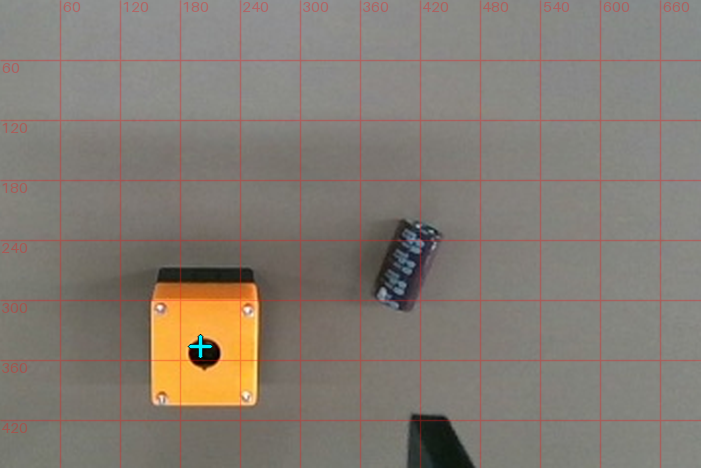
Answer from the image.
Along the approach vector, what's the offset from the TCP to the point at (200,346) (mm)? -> Still 353 mm.
